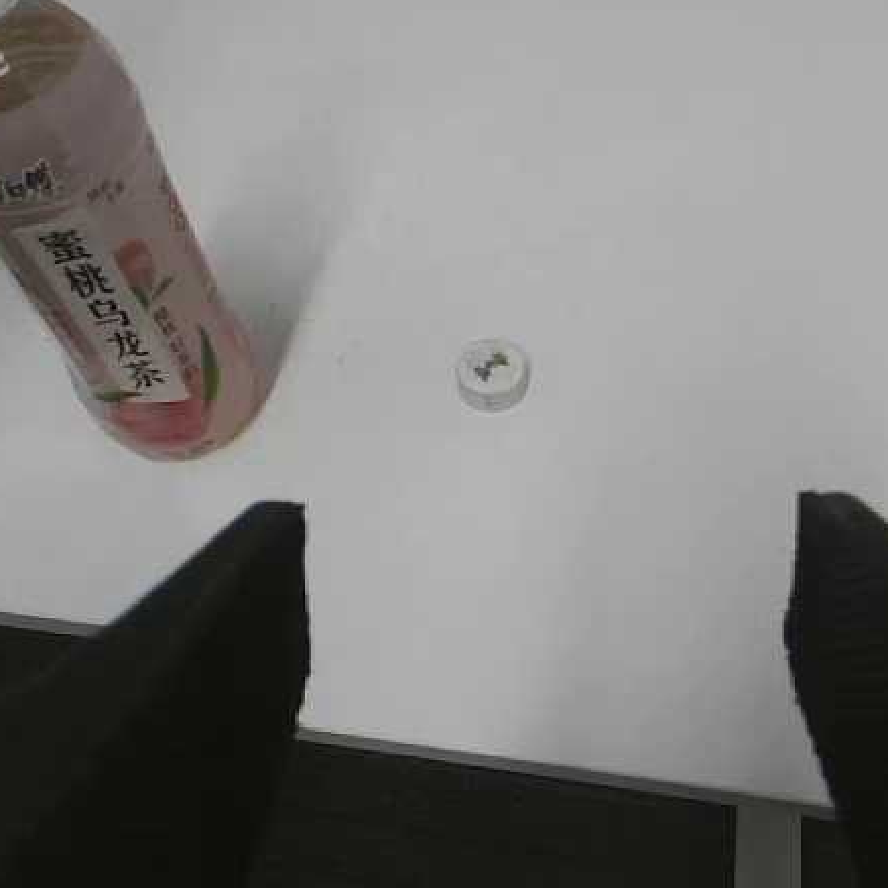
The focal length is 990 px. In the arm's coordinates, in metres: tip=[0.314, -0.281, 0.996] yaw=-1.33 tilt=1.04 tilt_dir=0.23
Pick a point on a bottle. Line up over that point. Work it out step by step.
Bottle: at (122, 279)
Where the gripper would land: (526, 873)
Offset right in the picture ≈ -0.125 m
Offset up in the picture ≈ 0.152 m
Picture right, in the arm's axes = (cos(yaw), sin(yaw)) = (cos(-1.33), sin(-1.33)) = (0.238, -0.971)
Picture up, in the arm's axes = (-sin(yaw), cos(yaw)) = (0.971, 0.238)
Move = offset right * picture right + offset up * picture up = -0.125 * (0.238, -0.971) + 0.152 * (0.971, 0.238) = (0.118, 0.158) m
New position = tip + move = (0.314, -0.281) + (0.118, 0.158) = (0.432, -0.123) m
Length of the move = sqrt(0.118^2 + 0.158^2) = 0.197 m
Lined up before moving (within 0.02 m)? 0.197 >= 0.02, so no
